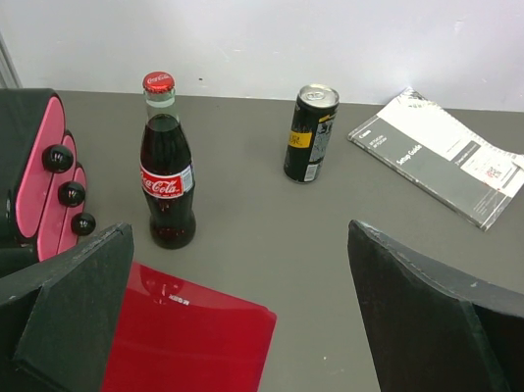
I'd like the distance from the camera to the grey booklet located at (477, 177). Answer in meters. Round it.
Around 0.62 meters.
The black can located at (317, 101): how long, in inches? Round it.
Around 6 inches.
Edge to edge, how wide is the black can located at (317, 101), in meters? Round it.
Around 0.05 meters.
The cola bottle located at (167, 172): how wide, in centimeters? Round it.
Around 5 centimeters.
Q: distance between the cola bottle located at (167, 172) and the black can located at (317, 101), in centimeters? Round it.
Around 23 centimeters.
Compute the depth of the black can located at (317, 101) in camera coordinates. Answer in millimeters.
Around 499 millimeters.
